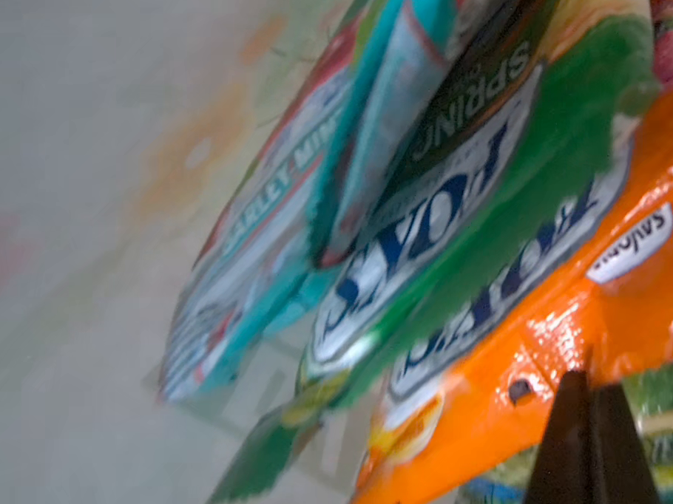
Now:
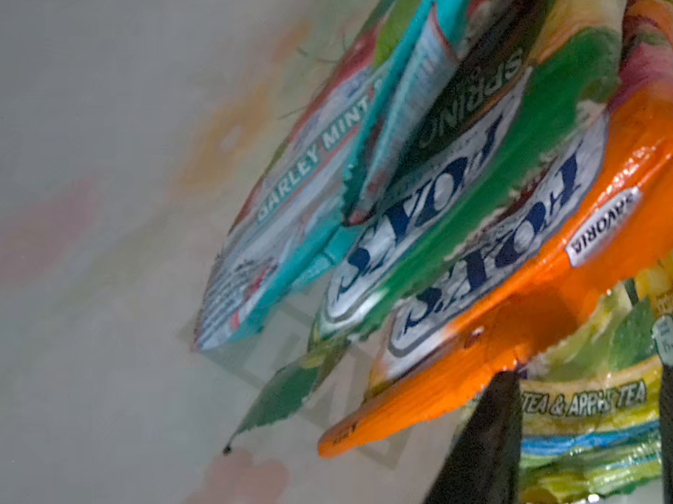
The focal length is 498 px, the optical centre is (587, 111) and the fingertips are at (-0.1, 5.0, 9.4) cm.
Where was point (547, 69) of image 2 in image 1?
[562, 68]
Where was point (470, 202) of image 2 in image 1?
[471, 229]
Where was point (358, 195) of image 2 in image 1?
[329, 234]
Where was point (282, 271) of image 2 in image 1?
[248, 319]
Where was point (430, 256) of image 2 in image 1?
[426, 292]
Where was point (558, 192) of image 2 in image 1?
[569, 209]
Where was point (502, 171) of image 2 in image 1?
[513, 188]
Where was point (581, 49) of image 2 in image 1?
[604, 42]
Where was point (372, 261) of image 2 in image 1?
[361, 296]
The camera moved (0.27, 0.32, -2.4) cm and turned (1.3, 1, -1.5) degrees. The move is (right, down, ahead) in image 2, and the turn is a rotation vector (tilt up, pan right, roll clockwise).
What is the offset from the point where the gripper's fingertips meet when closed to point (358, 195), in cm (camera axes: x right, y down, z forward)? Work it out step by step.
In image 1: (329, 234)
Lens distortion: small
Corrected for the turn = (329, 234) rotated by (-1.3, -1, 1.5) degrees = (313, 240)
Disparity in x = 313 - 358 = -45 px
Pixels from centre = 313 - 587 = -274 px
Depth = (focal length * move right - pixels from centre * move ahead) / disparity = (498 * 0.27 - (-274) * (-2.4)) / (-45) = (134.46 - 657.6) / (-45) = -523.14 / (-45) = 11.6 cm
Right of the camera: about -5.3 cm
Down from the camera: about 1.8 cm
From the fingertips = (right, down, depth) - fingertips = (-5.3, 1.8, 11.6) - (-0.1, 5.0, 9.4) = (-5.2, -3.2, 2.2) cm
Between the fingers? no
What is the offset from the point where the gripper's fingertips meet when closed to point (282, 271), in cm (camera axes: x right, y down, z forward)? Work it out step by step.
In image 1: (248, 319)
Lens distortion: small
Corrected for the turn = (248, 319) rotated by (-1.3, -1, 1.5) degrees = (226, 326)
Disparity in x = 226 - 282 = -56 px
Pixels from centre = 226 - 587 = -361 px
Depth = (focal length * move right - pixels from centre * move ahead) / disparity = (498 * 0.27 - (-361) * (-2.4)) / (-56) = (134.46 - 866.4) / (-56) = -731.94 / (-56) = 13.1 cm
Right of the camera: about -8.0 cm
Down from the camera: about 3.9 cm
From the fingertips = (right, down, depth) - fingertips = (-8.0, 3.9, 13.1) - (-0.1, 5.0, 9.4) = (-7.9, -1.1, 3.7) cm
Between the fingers? no
